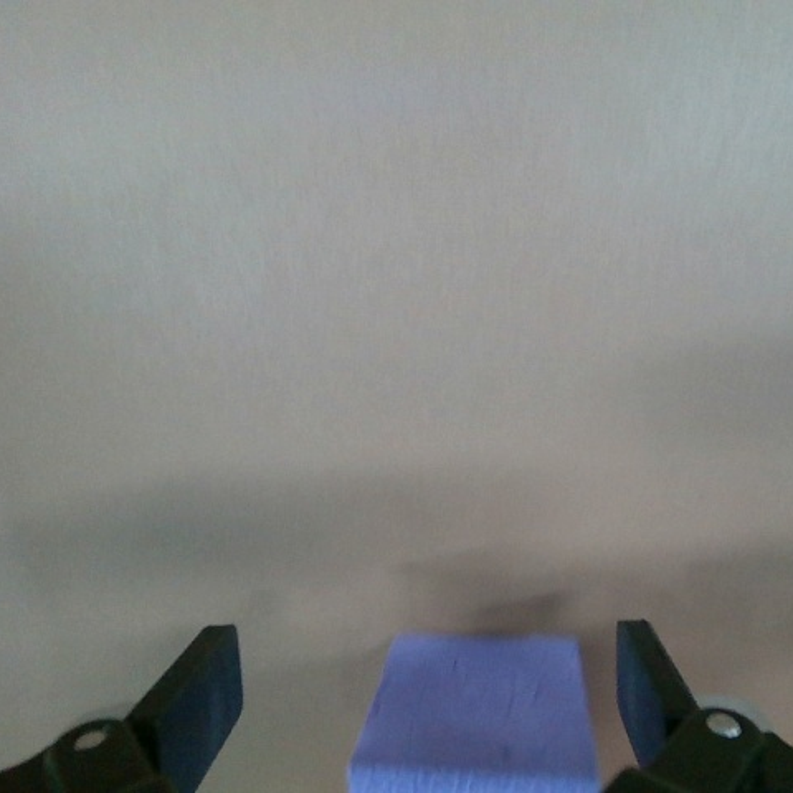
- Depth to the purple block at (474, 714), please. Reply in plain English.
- It's about 16.0 cm away.
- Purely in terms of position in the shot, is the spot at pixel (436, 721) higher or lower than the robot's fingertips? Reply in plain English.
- The spot at pixel (436, 721) is lower in the shot.
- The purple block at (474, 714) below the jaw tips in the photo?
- Yes.
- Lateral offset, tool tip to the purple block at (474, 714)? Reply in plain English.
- Close to 1.1 cm to the right.
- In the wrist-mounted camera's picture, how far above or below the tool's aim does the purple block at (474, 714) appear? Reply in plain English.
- Should be 1.9 cm down.
